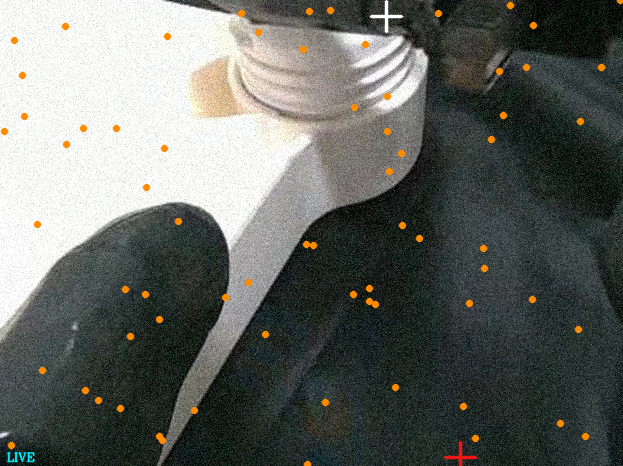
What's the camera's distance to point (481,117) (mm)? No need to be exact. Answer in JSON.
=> {"answer_mm": 203}
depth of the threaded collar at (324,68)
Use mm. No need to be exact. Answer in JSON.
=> {"answer_mm": 154}
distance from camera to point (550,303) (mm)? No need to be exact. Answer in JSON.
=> {"answer_mm": 166}
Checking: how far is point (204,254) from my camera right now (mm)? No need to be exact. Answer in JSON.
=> {"answer_mm": 92}
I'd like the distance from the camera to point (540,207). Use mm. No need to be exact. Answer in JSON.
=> {"answer_mm": 183}
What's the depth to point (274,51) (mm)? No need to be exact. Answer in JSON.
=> {"answer_mm": 155}
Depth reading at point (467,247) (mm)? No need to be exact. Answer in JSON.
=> {"answer_mm": 177}
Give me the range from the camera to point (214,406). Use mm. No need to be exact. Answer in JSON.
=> {"answer_mm": 161}
